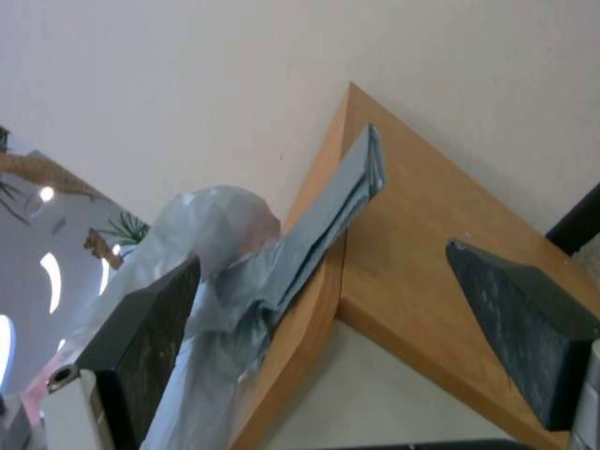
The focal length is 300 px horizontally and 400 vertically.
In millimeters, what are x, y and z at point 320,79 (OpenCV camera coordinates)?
(30, -162, 447)

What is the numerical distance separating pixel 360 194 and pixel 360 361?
79mm

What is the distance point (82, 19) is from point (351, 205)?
0.535 m

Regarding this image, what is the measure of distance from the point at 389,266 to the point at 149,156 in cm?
50.2

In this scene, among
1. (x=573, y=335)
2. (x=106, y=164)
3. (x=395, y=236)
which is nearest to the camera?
(x=573, y=335)

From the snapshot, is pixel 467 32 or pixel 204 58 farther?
pixel 204 58

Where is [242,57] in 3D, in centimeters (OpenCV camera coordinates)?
(-8.7, -19.0, 45.6)

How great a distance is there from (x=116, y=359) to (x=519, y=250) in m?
0.432

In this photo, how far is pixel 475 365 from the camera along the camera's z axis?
196mm

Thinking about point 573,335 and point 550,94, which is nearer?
point 573,335

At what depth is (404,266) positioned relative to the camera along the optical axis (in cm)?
22.2

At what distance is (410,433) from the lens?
215 millimetres

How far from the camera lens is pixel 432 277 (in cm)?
23.3

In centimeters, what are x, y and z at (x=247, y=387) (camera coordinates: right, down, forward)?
(-4.2, 9.6, 23.9)

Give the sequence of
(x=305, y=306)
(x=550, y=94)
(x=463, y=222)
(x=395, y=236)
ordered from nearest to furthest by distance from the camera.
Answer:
(x=305, y=306), (x=395, y=236), (x=463, y=222), (x=550, y=94)

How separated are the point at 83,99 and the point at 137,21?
6.67 inches

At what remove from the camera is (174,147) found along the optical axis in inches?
21.39

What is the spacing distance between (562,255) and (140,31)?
69.3cm

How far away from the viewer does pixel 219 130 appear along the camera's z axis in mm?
513

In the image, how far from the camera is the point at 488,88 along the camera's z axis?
0.411m

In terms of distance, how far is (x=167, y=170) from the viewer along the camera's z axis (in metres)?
0.567

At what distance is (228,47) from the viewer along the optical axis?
1.488 feet

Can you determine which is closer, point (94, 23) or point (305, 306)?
point (305, 306)
